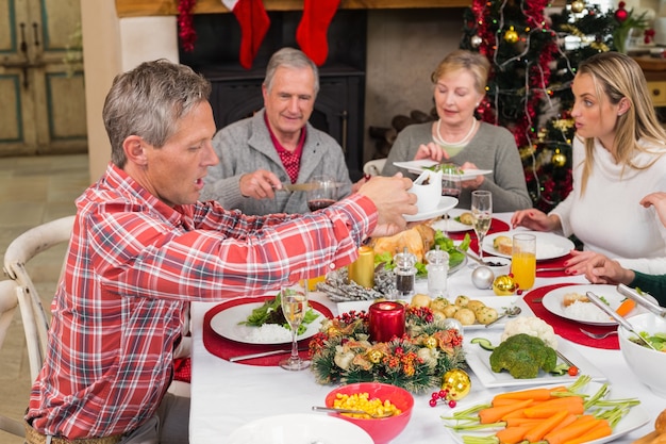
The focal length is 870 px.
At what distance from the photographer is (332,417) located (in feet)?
4.86

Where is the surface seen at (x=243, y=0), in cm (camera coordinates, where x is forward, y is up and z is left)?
(460, 117, 48)

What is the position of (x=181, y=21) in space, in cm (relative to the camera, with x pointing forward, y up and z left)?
(459, 106, 80)

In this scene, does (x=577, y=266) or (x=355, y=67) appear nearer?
(x=577, y=266)

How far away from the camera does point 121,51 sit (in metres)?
4.59

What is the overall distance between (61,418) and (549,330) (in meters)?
1.05

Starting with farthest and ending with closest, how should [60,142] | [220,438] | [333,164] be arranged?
[60,142], [333,164], [220,438]

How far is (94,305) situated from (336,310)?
0.63 meters

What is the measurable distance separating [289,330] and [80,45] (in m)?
6.18

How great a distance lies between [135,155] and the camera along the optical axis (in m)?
1.76

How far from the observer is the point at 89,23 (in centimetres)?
525

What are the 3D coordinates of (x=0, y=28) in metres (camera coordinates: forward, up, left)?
(7.51, 1.67, 2.87)

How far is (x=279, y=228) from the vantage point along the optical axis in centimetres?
168

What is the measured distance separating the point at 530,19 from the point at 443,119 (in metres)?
1.12

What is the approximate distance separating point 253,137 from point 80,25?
4.99m

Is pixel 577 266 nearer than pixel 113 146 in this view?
No

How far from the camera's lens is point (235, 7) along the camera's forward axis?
4590 mm

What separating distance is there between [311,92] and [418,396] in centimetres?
169

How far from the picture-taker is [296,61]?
312 cm

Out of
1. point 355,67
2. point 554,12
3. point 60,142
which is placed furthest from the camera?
point 60,142

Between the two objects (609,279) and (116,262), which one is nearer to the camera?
(116,262)

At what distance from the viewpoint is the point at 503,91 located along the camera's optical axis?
14.3ft

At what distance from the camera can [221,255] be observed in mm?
1621
